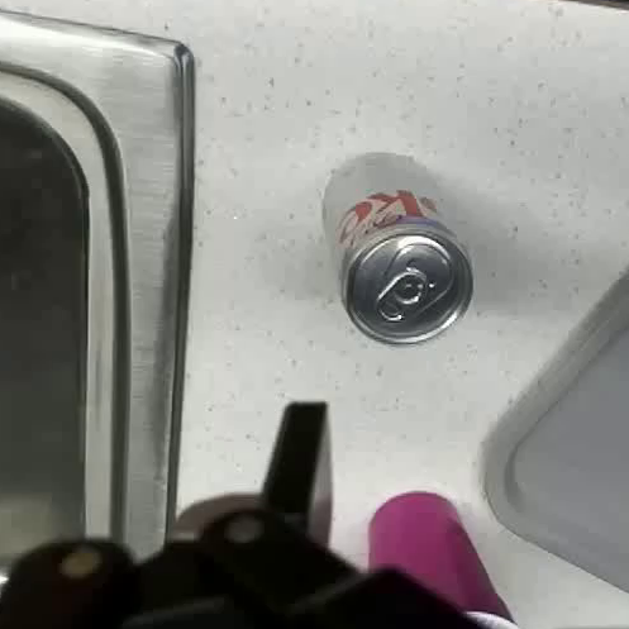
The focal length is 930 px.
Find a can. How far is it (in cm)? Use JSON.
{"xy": [404, 272], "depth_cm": 37.0}
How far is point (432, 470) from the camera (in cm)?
55.7
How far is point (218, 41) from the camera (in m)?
0.429
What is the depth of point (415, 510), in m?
0.552
